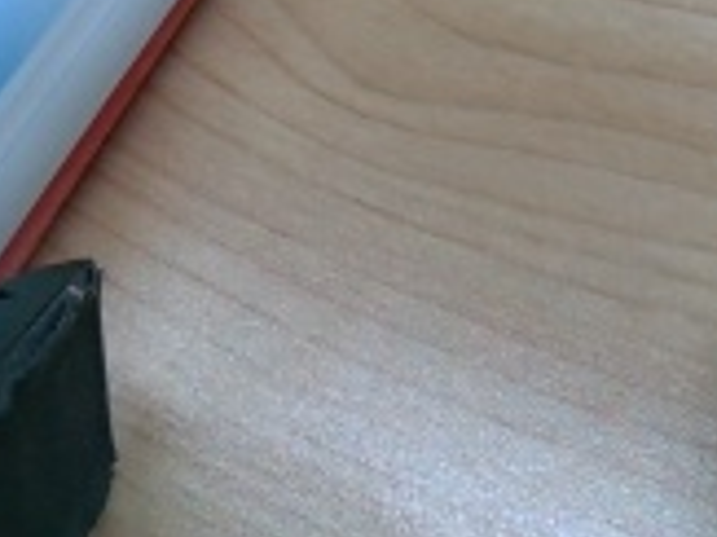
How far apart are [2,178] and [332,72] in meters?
0.049

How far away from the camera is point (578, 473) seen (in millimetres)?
104

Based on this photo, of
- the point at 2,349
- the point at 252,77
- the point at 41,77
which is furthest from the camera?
the point at 252,77

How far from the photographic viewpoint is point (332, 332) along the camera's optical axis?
0.370ft

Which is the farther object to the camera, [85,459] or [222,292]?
[222,292]

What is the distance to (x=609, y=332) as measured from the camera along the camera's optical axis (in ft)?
0.367

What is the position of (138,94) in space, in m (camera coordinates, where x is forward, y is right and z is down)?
(0.130, -0.030, -0.024)

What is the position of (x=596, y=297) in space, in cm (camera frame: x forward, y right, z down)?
(11.4, 2.8, 0.3)

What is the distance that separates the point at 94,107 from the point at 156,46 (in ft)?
0.053

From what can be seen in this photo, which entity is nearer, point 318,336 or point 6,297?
point 6,297

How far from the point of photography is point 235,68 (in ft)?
0.432

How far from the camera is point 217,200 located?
0.122m

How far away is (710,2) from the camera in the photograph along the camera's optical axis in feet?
0.445

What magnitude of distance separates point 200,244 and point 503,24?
53mm

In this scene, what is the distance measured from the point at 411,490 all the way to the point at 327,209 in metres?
0.037

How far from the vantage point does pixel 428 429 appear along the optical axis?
0.107 m

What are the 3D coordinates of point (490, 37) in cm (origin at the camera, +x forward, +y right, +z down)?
(13.3, 1.8, -3.2)

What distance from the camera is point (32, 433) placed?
0.073 meters

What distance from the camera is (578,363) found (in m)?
0.110

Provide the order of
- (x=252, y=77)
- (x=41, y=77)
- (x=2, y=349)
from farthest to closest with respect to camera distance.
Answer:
(x=252, y=77)
(x=41, y=77)
(x=2, y=349)

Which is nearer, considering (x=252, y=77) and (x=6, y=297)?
(x=6, y=297)
